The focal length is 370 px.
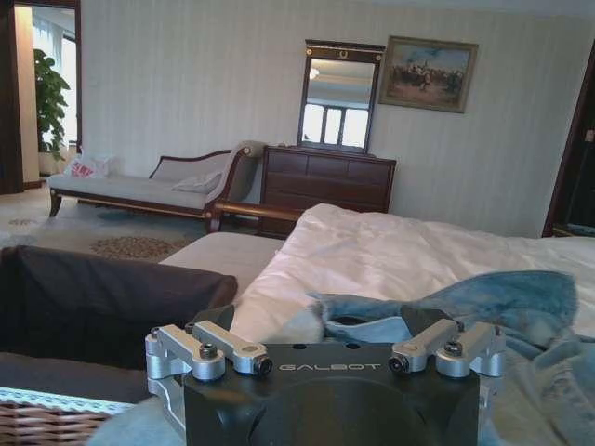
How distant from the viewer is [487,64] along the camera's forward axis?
11.035 ft

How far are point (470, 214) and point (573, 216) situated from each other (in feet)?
2.84

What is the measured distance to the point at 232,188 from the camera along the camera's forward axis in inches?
125.58

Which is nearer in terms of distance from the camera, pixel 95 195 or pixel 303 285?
pixel 303 285

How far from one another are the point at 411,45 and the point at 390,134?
32.09 inches

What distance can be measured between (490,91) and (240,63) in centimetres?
240.0

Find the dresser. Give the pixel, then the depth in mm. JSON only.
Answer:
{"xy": [326, 177], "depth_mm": 3247}

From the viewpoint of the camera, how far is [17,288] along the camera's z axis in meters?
0.66

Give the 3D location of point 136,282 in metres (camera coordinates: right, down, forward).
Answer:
(-0.296, 0.100, 0.667)

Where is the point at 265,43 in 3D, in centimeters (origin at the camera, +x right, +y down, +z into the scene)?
(-32.2, -178.5, 353.9)

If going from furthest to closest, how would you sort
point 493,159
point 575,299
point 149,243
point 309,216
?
point 493,159, point 149,243, point 309,216, point 575,299

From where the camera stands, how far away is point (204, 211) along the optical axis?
10.349 ft

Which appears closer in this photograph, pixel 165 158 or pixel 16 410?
pixel 16 410

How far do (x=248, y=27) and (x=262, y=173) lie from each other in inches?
57.87

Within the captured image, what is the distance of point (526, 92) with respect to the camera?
337.2 centimetres

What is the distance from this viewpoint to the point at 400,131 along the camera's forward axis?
3.56 m

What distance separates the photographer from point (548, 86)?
3343 millimetres

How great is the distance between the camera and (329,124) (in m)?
3.60
